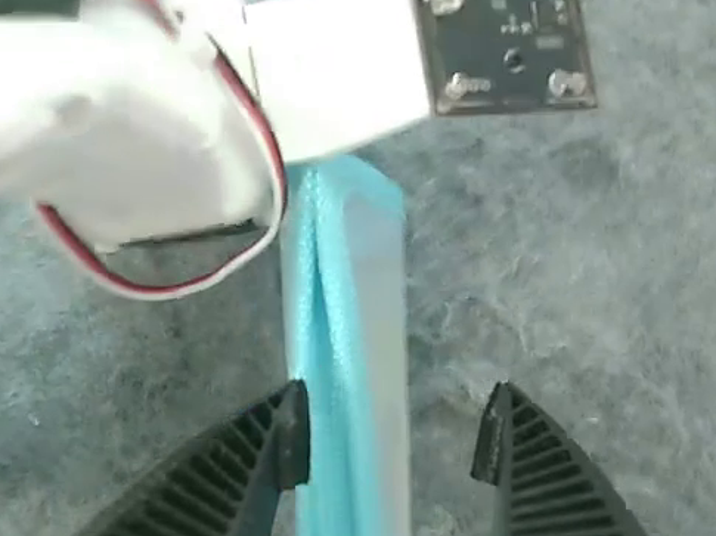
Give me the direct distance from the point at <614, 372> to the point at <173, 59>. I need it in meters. 0.212 m.
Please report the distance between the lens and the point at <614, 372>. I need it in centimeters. 26.2 cm.
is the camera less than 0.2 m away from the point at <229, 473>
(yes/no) Yes.
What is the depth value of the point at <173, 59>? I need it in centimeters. 11.6 cm.
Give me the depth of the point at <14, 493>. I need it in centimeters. 23.1 cm.
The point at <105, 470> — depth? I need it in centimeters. 23.6 cm.
